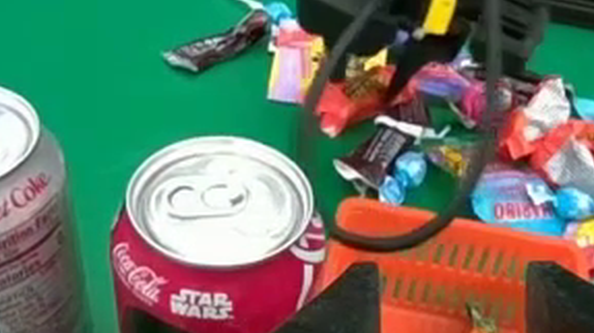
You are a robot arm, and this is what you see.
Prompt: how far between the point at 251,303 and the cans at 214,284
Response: Looks like 0.012 m.

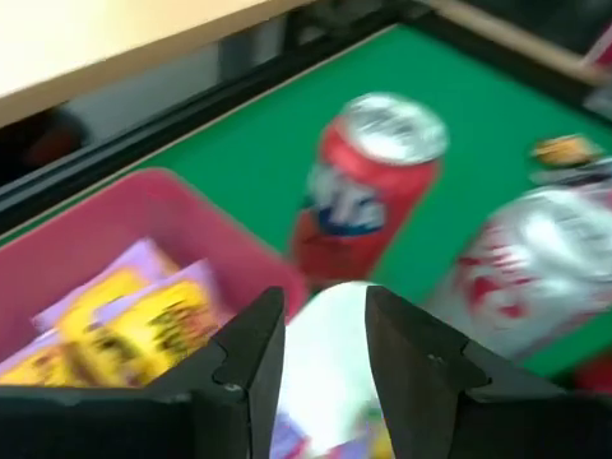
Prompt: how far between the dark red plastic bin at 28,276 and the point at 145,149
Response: Looks like 0.161 m.

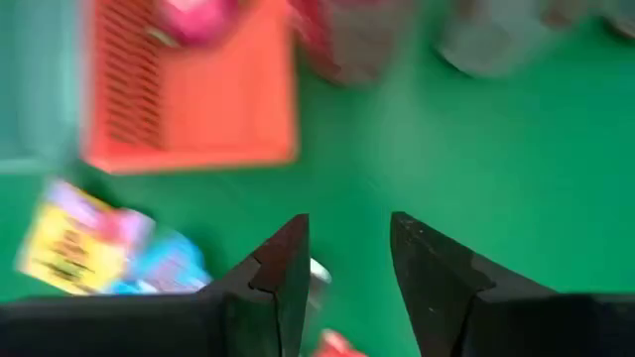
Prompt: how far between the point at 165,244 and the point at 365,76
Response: Looks like 0.173 m.

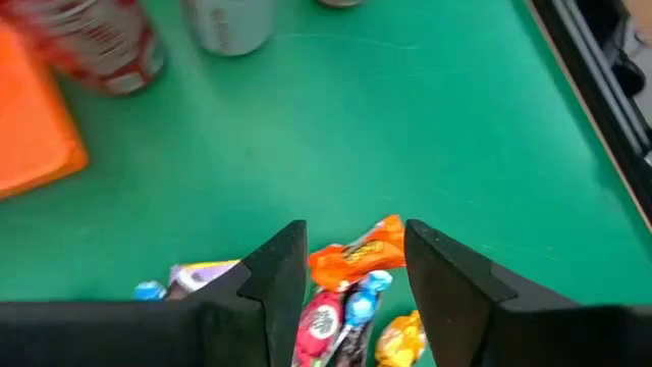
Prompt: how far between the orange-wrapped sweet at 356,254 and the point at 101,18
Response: Looks like 0.200 m.

